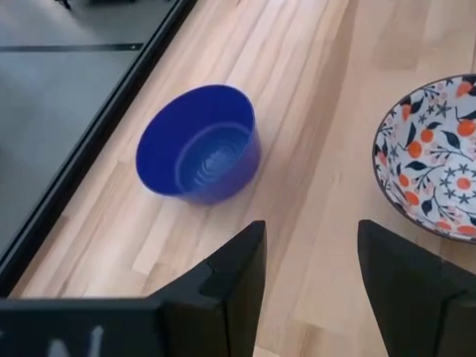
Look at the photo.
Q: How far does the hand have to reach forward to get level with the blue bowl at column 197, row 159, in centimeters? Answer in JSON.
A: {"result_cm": 22.4}
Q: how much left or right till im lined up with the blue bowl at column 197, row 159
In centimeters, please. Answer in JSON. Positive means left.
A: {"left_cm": 10.2}
